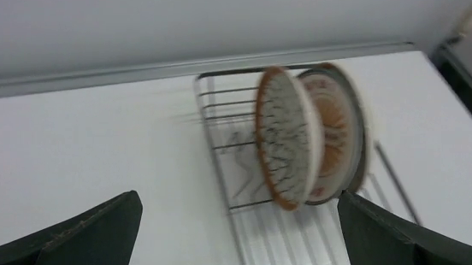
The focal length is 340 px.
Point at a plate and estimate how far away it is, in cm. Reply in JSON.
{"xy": [288, 123], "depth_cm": 46.7}
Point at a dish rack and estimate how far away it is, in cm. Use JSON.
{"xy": [292, 252], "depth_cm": 49.7}
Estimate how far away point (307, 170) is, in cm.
41.6
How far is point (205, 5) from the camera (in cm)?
63.0
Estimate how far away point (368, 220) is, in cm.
11.1
